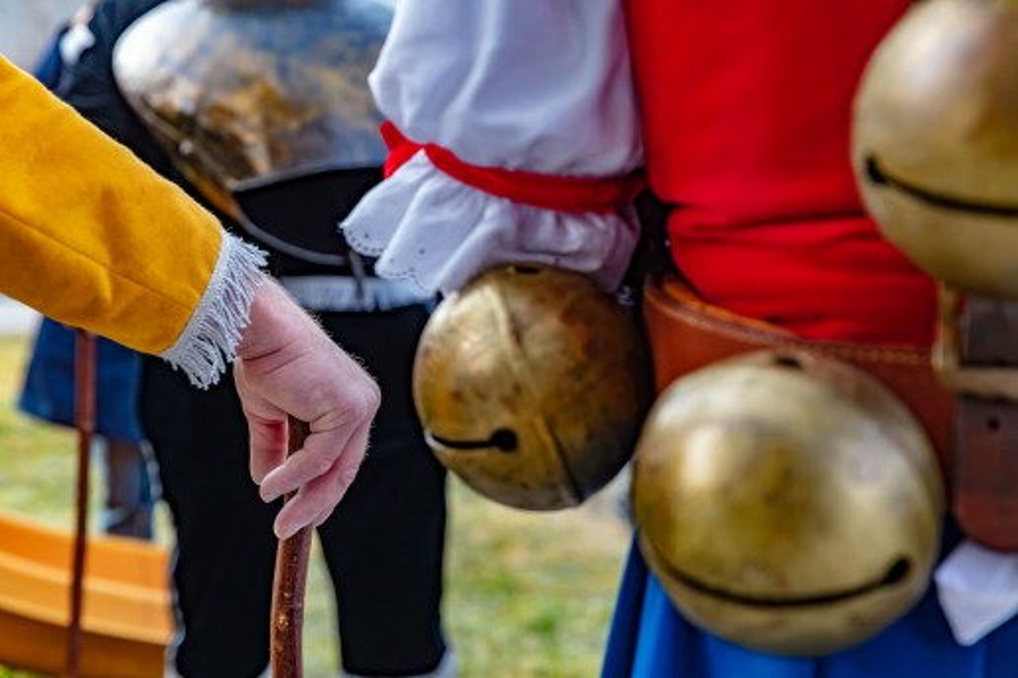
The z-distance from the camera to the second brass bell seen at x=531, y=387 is 47.2 inches.
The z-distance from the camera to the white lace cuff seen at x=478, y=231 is 49.6 inches.
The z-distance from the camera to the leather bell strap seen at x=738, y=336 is 45.4 inches.
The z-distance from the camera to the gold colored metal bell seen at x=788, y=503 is 41.1 inches.
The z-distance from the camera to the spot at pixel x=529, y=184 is 49.4 inches.
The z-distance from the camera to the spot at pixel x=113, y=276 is 44.3 inches.
